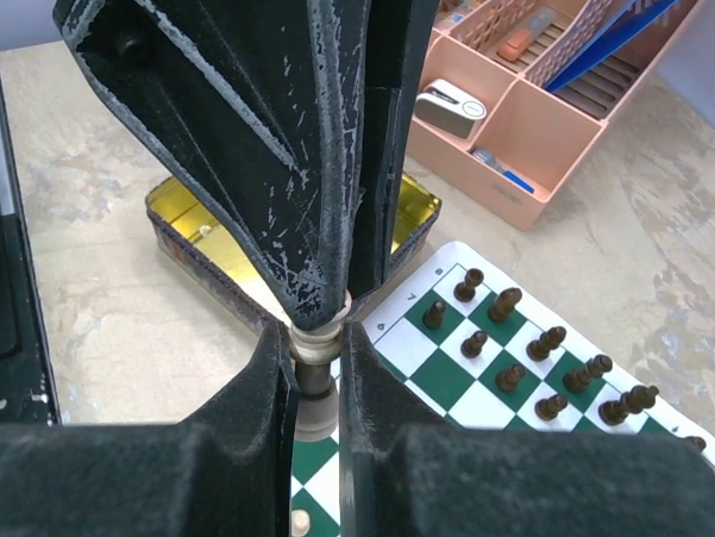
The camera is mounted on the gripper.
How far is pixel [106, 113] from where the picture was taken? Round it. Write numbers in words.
nineteen inches
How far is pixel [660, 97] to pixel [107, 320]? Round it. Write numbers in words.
twenty-five inches
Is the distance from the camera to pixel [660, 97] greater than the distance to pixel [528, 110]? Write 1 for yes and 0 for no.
1
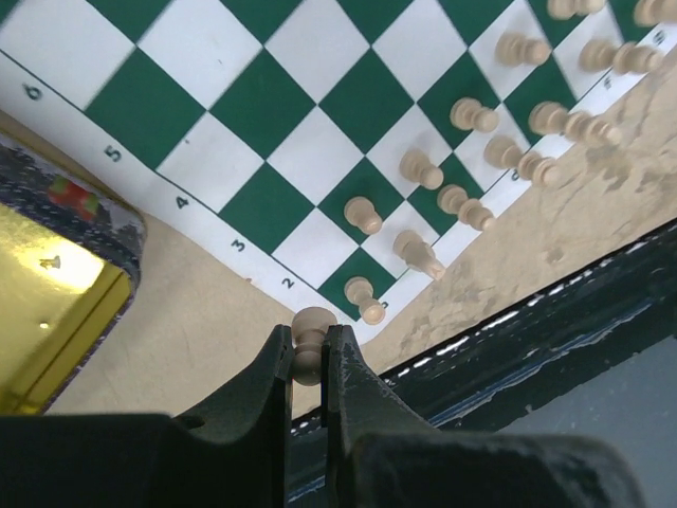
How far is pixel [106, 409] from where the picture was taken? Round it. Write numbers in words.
ten inches
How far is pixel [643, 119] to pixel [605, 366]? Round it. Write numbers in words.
eight inches
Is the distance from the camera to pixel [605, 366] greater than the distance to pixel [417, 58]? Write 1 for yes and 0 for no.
1
